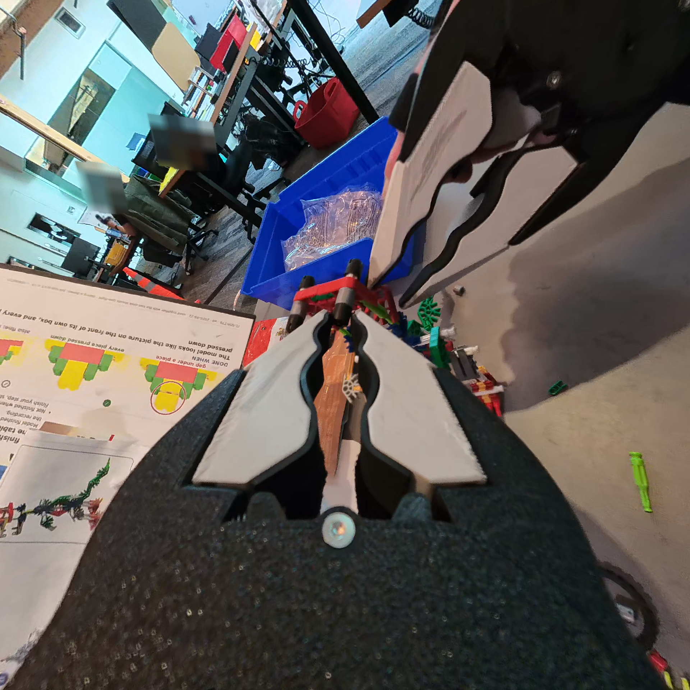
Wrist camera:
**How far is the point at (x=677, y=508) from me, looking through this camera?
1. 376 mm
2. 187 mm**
2.

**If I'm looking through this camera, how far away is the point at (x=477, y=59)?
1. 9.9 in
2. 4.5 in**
2.

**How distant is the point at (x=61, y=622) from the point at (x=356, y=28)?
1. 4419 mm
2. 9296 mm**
1.

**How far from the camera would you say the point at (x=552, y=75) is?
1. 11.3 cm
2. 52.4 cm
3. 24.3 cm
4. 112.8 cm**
1.

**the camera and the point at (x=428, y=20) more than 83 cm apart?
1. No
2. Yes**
2.

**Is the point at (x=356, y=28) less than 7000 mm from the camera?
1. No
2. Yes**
2.

